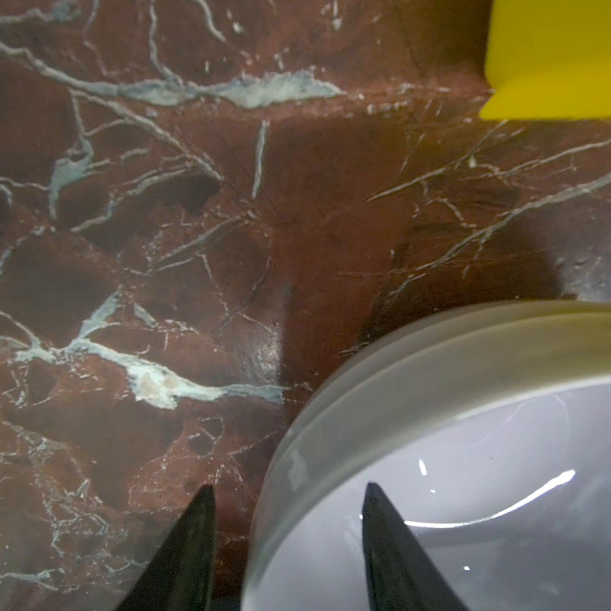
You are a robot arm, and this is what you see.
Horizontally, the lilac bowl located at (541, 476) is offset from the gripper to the right.
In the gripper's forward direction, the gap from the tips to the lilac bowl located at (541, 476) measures 0.028 meters.
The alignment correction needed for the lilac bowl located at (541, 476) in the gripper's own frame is 0.099 meters right and 0.027 meters down.
